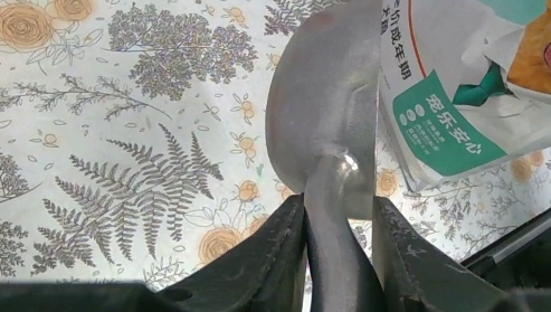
How far is it from the spot at pixel [149, 117] over to the spot at pixel [208, 211]?
(A) 0.055 metres (B) 0.032 metres (C) 0.161 metres (D) 0.094 metres
=> (D) 0.094 metres
Depth reading at the spot at pixel [203, 233]?
(A) 0.647 metres (B) 0.420 metres
=> (B) 0.420 metres
How far is the spot at pixel [208, 211] from where the picture was taken?
(A) 0.652 metres (B) 0.426 metres
=> (B) 0.426 metres
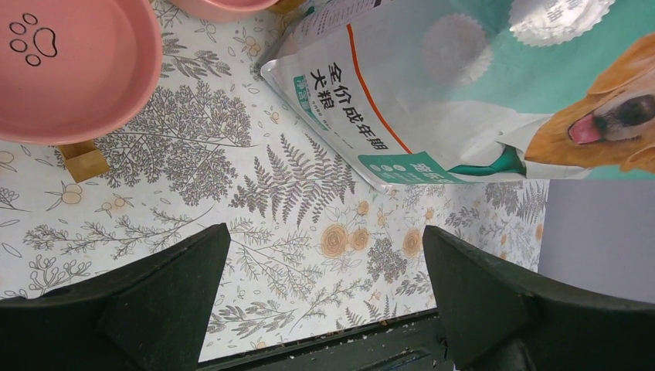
How far is it from the spot at pixel [214, 107] over to the spot at pixel [184, 60]?
(A) 0.043 metres (B) 0.082 metres
=> (A) 0.043 metres
Depth reading at the spot at pixel [214, 107]?
(A) 0.295 metres (B) 0.210 metres
=> (A) 0.295 metres
How far is the spot at pixel [341, 183] from where the picture was taken?
(A) 0.140 metres (B) 0.235 metres (C) 0.660 metres (D) 0.393 metres
=> (D) 0.393 metres
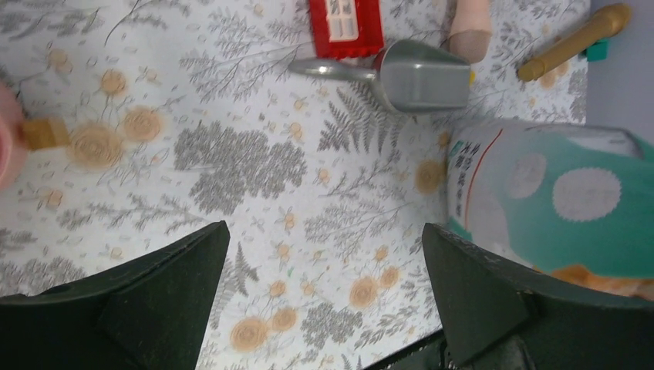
How far is it from the spot at pixel [299, 218] over to the spot at pixel [597, 89]?
(A) 1.327 metres (B) 0.394 metres (C) 0.591 metres (D) 0.886 metres
=> (C) 0.591 metres
Depth reading at the spot at pixel [267, 209]?
(A) 0.202 metres (B) 0.348 metres (C) 0.601 metres
=> (B) 0.348 metres
How far is the spot at pixel [625, 278] from where the picture was taken?
(A) 0.386 metres (B) 0.213 metres (C) 0.699 metres (D) 0.118 metres
=> (B) 0.213 metres
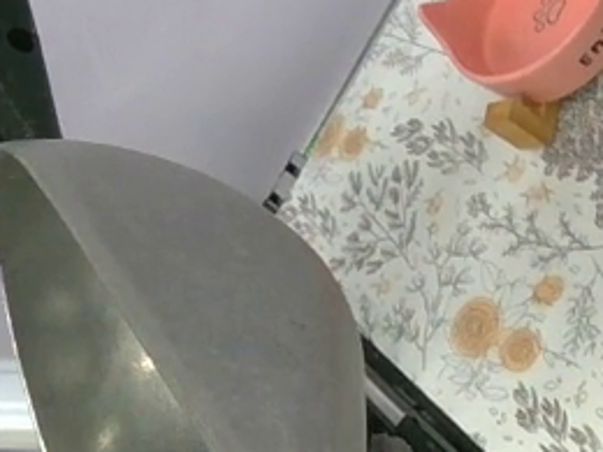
How far is it from the spot at pixel [193, 89] over to the spot at pixel [439, 170]?
(A) 0.176 metres (B) 0.083 metres (C) 0.256 metres (D) 0.121 metres
=> (C) 0.256 metres
Depth reading at the spot at pixel [592, 73]?
(A) 0.302 metres (B) 0.150 metres (C) 1.229 metres (D) 0.610 metres
=> (D) 0.610 metres
How far is the spot at pixel [439, 170] from where the picture was taken?
(A) 0.706 metres (B) 1.188 metres
=> (A) 0.706 metres
